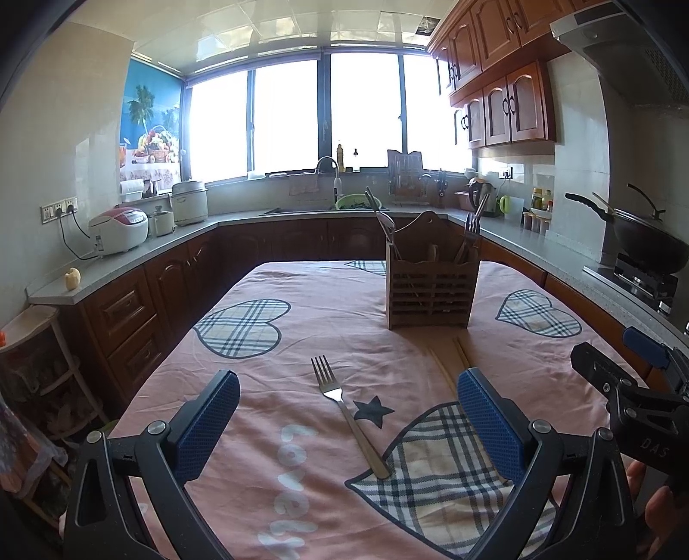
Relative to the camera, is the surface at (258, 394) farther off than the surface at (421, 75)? no
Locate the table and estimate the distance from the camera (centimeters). (302, 310), 50.1cm
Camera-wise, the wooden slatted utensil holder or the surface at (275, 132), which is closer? the wooden slatted utensil holder
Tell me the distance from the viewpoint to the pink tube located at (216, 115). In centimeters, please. No pink tube in view, so I can't say.
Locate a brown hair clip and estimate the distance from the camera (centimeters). I can't answer that: there isn't a brown hair clip in the photo.
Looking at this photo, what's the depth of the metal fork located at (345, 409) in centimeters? 27.8cm
